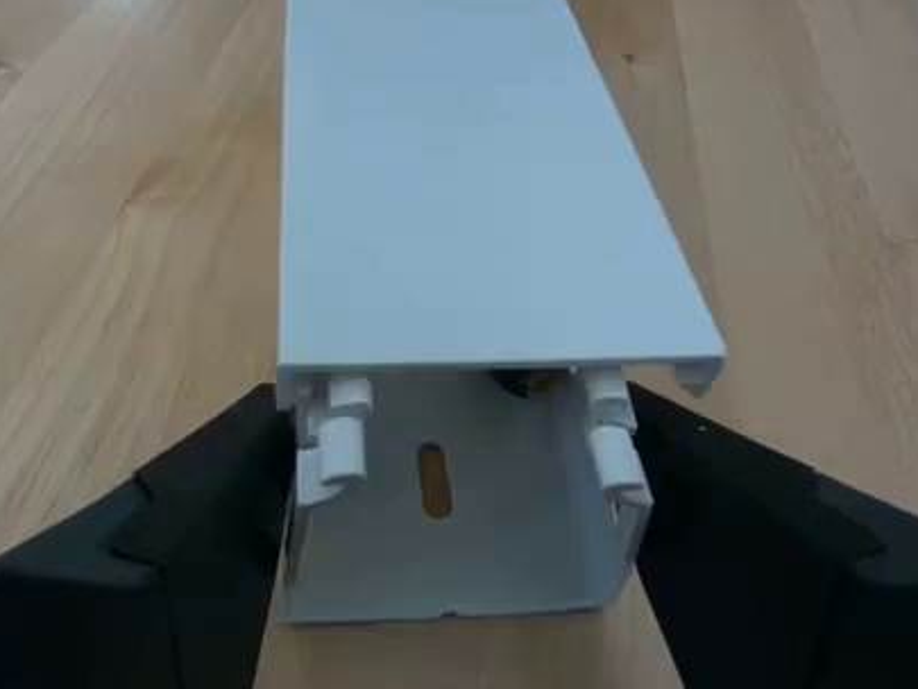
- In tool terms, how much left/right and up/down until the tool tip points at the flat cover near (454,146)?
- Left: 0.1 cm, up: 3.9 cm
- Given the gripper's current pointing direction, how far ahead of the fingertips is the flat cover?
- 0.6 cm
